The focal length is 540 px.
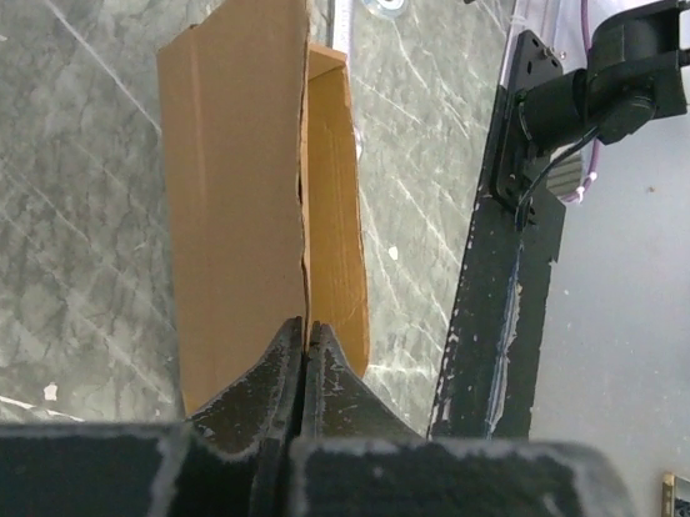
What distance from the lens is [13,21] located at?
271mm

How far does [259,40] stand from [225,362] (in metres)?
0.126

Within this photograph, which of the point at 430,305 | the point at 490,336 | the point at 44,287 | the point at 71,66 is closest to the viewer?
the point at 44,287

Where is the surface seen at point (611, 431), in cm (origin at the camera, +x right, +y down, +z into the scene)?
(27.5, 17.9, 55.6)

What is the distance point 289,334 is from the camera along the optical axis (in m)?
0.127

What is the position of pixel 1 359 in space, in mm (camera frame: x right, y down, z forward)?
(-160, 47, 246)

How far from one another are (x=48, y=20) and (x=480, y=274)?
1.168 ft

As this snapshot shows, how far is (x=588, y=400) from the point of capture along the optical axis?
535 millimetres

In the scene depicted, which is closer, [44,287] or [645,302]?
[44,287]

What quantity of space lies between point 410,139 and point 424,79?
0.061 meters

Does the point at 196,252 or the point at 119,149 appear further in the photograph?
the point at 119,149

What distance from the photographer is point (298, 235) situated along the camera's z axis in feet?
0.543

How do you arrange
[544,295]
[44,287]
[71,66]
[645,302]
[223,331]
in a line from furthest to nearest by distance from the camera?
[645,302] → [544,295] → [71,66] → [44,287] → [223,331]

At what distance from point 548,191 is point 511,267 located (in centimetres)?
10.4

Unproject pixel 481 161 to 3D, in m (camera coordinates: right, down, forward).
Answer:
(0.123, -0.087, 0.490)

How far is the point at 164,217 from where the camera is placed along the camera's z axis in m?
0.304

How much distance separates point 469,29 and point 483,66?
37 mm

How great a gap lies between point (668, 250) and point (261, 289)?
0.682 meters

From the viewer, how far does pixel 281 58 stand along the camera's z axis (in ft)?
0.555

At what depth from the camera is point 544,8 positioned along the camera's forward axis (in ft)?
1.967

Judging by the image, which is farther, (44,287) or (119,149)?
(119,149)

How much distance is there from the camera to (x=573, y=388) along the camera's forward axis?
522 mm

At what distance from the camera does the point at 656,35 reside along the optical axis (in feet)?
1.371
